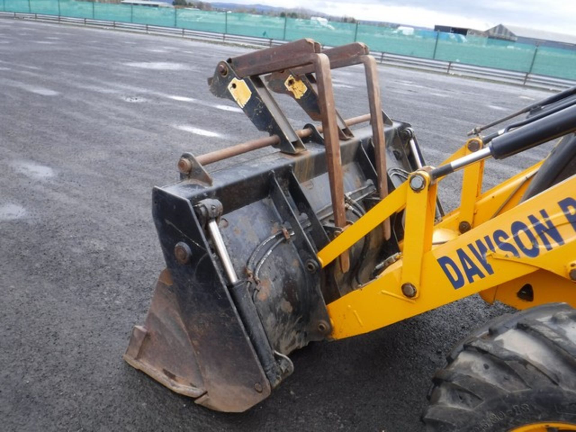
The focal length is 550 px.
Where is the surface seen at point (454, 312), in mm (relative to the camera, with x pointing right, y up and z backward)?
(1256, -725, -4125)

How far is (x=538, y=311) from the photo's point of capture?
7.00 feet

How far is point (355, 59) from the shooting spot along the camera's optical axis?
330 cm

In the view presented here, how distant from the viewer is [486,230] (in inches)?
87.5

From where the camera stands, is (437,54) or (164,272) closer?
(164,272)

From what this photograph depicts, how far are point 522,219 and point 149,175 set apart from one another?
550 centimetres

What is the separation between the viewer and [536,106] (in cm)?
320

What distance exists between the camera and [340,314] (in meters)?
2.84

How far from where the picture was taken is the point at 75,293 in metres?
4.02

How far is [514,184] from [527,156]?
23.3 ft

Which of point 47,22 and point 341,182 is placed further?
point 47,22

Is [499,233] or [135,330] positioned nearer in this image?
[499,233]

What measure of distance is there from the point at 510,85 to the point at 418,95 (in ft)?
30.7

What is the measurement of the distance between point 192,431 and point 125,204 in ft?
11.6

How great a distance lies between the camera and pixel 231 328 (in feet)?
8.38

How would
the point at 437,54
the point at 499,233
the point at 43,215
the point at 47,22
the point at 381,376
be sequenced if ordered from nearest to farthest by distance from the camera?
the point at 499,233 → the point at 381,376 → the point at 43,215 → the point at 437,54 → the point at 47,22

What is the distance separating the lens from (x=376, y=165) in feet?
11.1

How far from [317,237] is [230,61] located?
1118 mm

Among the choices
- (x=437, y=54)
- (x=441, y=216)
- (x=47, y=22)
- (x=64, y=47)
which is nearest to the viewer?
(x=441, y=216)

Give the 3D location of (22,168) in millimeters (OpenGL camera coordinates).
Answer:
(-3295, 590, -6789)

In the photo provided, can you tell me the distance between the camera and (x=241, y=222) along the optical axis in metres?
2.83

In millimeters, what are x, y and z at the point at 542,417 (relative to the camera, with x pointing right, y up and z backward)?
(883, -699, -1896)

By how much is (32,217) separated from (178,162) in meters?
3.29
